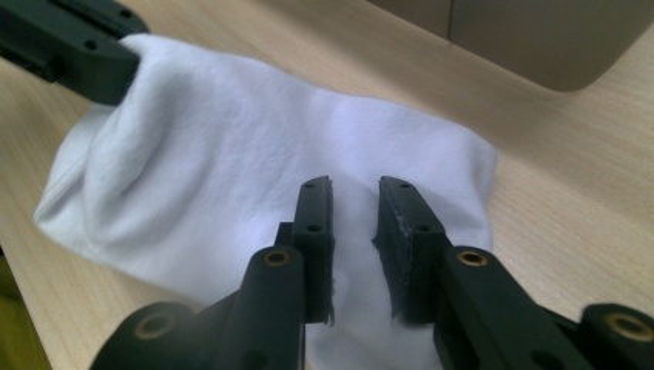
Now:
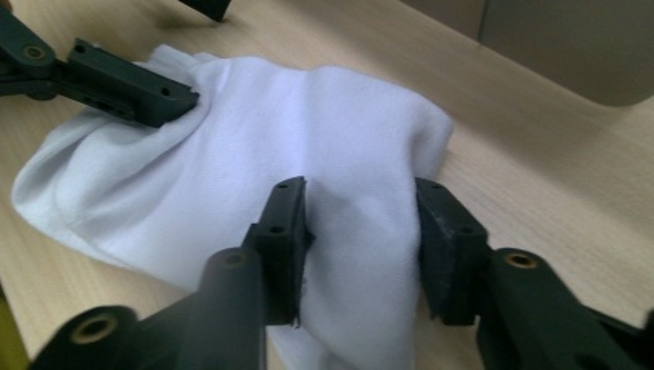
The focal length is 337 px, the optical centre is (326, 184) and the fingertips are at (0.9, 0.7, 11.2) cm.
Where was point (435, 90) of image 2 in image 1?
[412, 82]
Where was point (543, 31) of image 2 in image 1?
[500, 27]
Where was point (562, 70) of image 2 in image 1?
[519, 61]
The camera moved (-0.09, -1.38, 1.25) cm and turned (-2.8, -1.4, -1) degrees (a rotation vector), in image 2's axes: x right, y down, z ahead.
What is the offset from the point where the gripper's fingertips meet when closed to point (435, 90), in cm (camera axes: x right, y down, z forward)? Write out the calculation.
Match in image 1: (412, 82)
Lens distortion: small
Without the rotation = (412, 82) rotated by (2.8, 1.4, 1) degrees = (424, 65)
Parallax in y = 65 − 90 = -25 px
Pixels from centre = 65 − 184 = -119 px
Depth = (focal length × move down − pixels from centre × move ahead) / parallax = (337 × (-1.38) − (-119) × 1.25) / (-25) = (-465.06 − (-148.75)) / (-25) = -316.31 / (-25) = 12.7 cm
Right of the camera = (x − centre x) × depth / focal length = (435 − 326) × 12.7 / 337 = 4.1 cm
Down from the camera = (y − centre y) × depth / focal length = (90 − 184) × 12.7 / 337 = -3.5 cm
Offset = (right, down, depth) − fingertips = (4.1, -3.5, 12.7) − (0.9, 0.7, 11.2) = (3.2, -4.2, 1.5) cm
Would closing now pinch that exact spot? no
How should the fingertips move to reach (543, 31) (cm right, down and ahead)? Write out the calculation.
Match in image 1: (500, 27)
Lens distortion: small
Without the rotation = (500, 27) rotated by (2.8, 1.4, 1) degrees = (518, 7)
Parallax in x = 518 − 543 = -25 px
Pixels from centre = 518 − 326 = 192 px
Depth = (focal length × move right − pixels from centre × move ahead) / parallax = (337 × (-0.09) − 192 × 1.25) / (-25) = (-30.33 − 240) / (-25) = -270.33 / (-25) = 10.8 cm
Right of the camera ≈ 7.1 cm
Down from the camera ≈ -5.0 cm
Offset = (right, down, depth) − fingertips = (7.1, -5.0, 10.8) − (0.9, 0.7, 11.2) = (6.2, -5.7, -0.4) cm
Would closing now pinch that exact spot? no
